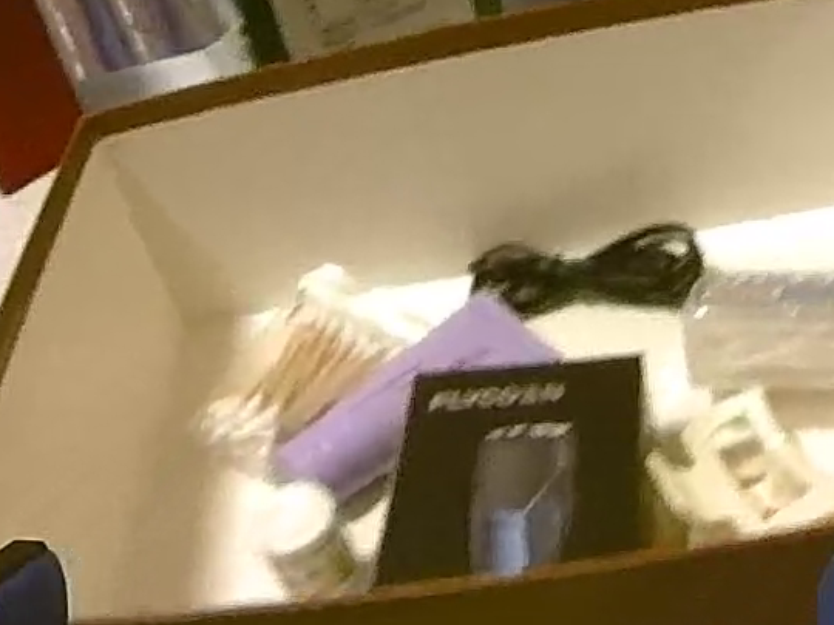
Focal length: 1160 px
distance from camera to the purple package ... 406 millimeters
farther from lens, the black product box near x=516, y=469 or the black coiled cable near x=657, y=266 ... the black coiled cable
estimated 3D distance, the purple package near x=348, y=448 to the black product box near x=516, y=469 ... 77 millimeters
